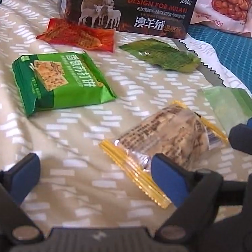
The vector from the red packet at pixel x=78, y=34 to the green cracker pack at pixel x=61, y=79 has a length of 107 mm.
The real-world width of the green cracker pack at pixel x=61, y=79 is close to 74 mm.
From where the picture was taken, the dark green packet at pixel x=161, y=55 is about 292 mm away.
